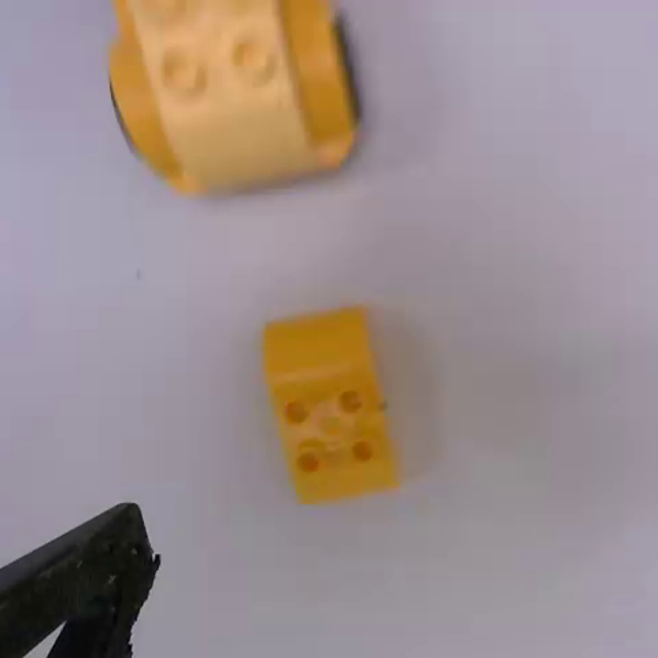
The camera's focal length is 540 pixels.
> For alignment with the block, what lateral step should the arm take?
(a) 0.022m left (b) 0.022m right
(a) 0.022m left
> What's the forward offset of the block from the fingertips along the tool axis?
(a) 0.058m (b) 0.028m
(a) 0.058m
